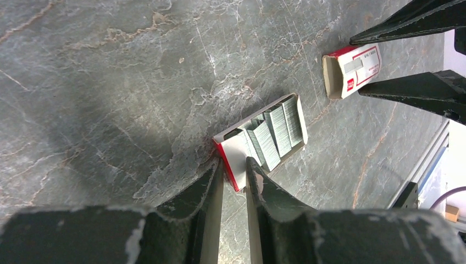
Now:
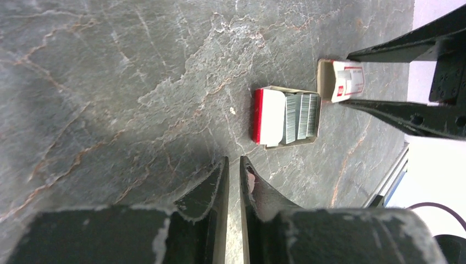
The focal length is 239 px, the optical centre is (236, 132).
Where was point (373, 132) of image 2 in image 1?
[399, 123]
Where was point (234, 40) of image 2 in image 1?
[218, 105]
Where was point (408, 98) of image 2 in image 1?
[444, 68]
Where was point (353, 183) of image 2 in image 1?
[376, 182]
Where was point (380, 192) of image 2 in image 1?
[413, 179]
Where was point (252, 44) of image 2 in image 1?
[239, 99]
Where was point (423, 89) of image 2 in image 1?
[465, 56]
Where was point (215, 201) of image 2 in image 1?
on the gripper
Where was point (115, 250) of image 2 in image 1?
on the gripper
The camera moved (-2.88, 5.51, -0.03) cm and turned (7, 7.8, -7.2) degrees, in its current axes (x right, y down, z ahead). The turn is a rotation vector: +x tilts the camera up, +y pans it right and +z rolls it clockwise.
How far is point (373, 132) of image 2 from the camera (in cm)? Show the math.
Match in image 1: (399, 123)
Lens distortion: small
Corrected for the turn = (399, 123) rotated by (-7, -7.8, 7.2) degrees = (354, 169)
Shift in y = 169 - 132 = 37 px
Pixels from centre = 169 - 132 = 37 px
Depth = (focal length · move down - pixels from centre · move ahead) / shift = (239 · 5.51 - 37 · (-0.03)) / 37 = (1316.89 - (-1.11)) / 37 = 1318 / 37 = 35.6 cm
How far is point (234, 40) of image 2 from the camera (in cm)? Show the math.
Match in image 1: (218, 105)
Lens distortion: small
Corrected for the turn = (218, 105) rotated by (-7, -7.8, 7.2) degrees = (187, 130)
Shift in y = 130 - 40 = 90 px
Pixels from centre = 130 - 132 = -2 px
Depth = (focal length · move down - pixels from centre · move ahead) / shift = (239 · 5.51 - (-2) · (-0.03)) / 90 = (1316.89 - 0.06) / 90 = 1316.83 / 90 = 14.6 cm
